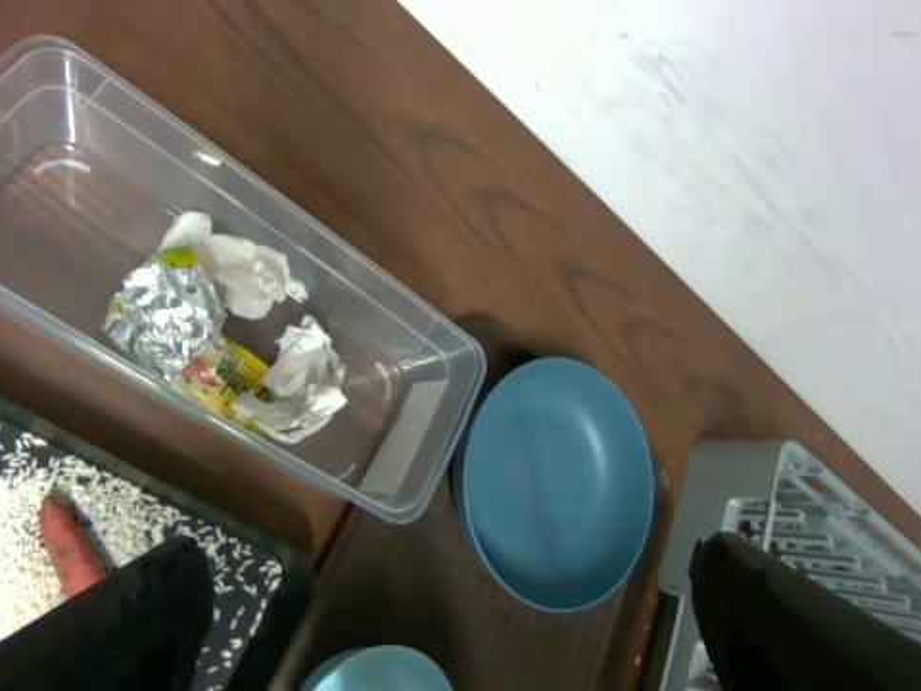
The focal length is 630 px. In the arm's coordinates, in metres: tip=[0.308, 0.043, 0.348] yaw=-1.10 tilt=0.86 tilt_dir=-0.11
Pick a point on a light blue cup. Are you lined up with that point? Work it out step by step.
Light blue cup: pixel (380, 663)
Where the gripper would land, going straight down: (139, 505)
Offset right in the picture ≈ 0.149 m
Offset up in the picture ≈ -0.099 m
Picture right, in the arm's axes = (cos(yaw), sin(yaw)) = (cos(-1.10), sin(-1.10)) = (0.454, -0.891)
Picture up, in the arm's axes = (-sin(yaw), cos(yaw)) = (0.891, 0.454)
Move = offset right · picture right + offset up · picture up = 0.149 · (0.454, -0.891) + (-0.099) · (0.891, 0.454) = (-0.021, -0.178) m
Goal = tip + move = (0.308, 0.043) + (-0.021, -0.178) = (0.287, -0.135) m
Distance to move = √((-0.021)² + (-0.178)²) = 0.179 m
Lined up (within 0.02 m)? 0.179 ≥ 0.02, so no
